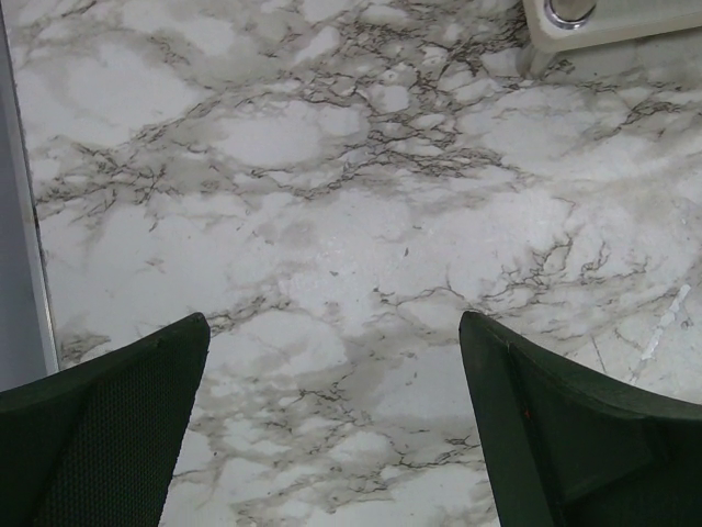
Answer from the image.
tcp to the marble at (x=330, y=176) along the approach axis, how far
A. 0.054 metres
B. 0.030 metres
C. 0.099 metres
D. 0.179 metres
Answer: D
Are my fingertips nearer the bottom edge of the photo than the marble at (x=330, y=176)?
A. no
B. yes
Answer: B
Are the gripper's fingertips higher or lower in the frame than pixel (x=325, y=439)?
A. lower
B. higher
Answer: B
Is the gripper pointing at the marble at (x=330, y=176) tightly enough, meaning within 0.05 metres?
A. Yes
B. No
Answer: B
